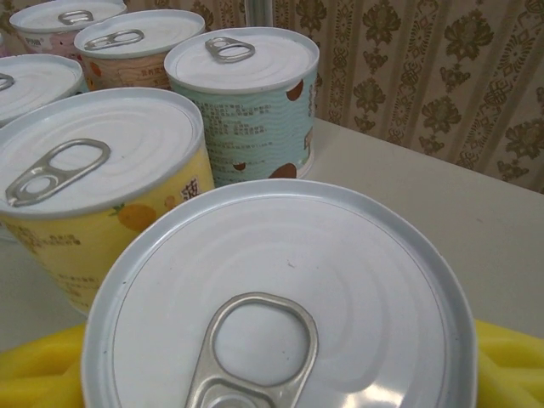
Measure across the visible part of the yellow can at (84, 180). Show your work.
Real size ≈ 7.5 cm
Edges: (21, 243), (173, 92)
Apparent size = sqrt((173 - 21)^2 + (243 - 92)^2) = 214 px
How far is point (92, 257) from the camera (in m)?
0.100
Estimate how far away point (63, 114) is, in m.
0.127
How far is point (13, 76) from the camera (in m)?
0.157
